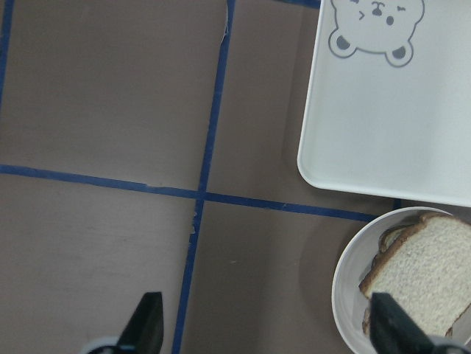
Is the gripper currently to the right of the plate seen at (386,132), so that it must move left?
No
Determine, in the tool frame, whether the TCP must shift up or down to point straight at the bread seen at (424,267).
down
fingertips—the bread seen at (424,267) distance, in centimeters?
26.0
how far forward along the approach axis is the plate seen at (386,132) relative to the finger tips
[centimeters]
21.0
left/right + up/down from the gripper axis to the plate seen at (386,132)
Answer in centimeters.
14.6 to the right and 8.4 up
